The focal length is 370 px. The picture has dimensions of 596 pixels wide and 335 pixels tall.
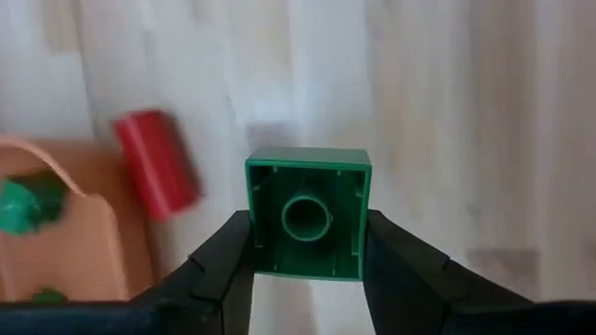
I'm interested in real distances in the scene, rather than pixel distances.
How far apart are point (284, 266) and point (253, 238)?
0.042 ft

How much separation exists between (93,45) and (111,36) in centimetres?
1.3

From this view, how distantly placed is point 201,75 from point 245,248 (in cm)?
16.2

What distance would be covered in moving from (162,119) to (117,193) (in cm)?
5.0

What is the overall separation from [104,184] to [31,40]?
122 millimetres

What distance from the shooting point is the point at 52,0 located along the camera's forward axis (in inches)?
8.61

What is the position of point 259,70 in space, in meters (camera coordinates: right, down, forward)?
(-0.023, -0.056, 0.215)

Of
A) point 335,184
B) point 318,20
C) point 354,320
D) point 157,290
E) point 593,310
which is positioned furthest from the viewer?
point 354,320

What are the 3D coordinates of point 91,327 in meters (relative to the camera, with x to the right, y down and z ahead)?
(-0.020, 0.015, 0.034)

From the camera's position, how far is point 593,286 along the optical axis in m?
0.218

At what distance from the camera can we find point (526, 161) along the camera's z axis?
209 mm

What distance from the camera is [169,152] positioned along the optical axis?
0.685 ft

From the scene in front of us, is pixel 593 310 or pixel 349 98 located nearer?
pixel 593 310

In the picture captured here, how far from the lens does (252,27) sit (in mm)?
211

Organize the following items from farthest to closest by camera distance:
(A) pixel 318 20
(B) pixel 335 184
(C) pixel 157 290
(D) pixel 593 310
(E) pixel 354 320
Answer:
(E) pixel 354 320 → (A) pixel 318 20 → (B) pixel 335 184 → (C) pixel 157 290 → (D) pixel 593 310

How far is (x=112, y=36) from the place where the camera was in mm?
219

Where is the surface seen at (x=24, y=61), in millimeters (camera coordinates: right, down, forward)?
(-176, -68, 227)

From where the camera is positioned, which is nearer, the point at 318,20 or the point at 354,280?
the point at 354,280

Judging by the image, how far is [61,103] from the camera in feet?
0.752

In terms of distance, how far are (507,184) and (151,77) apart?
21.6cm

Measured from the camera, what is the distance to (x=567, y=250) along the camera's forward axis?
216 mm

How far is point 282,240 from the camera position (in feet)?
0.333
